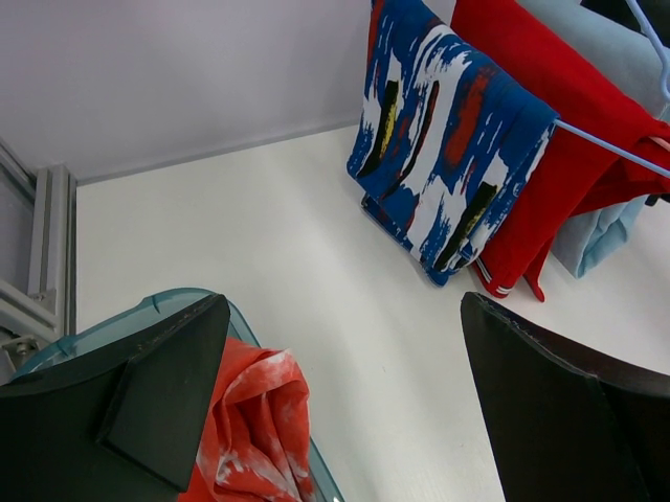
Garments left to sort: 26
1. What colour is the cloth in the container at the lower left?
It is orange-red with pale patches.
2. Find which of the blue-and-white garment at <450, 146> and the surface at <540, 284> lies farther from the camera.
the surface at <540, 284>
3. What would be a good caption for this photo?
A gripper reaches over a white surface near hanging fabrics and a container of cloth.
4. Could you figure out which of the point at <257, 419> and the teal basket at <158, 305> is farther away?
the teal basket
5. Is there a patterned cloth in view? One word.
Yes
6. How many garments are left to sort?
There are 26 garments left to sort.
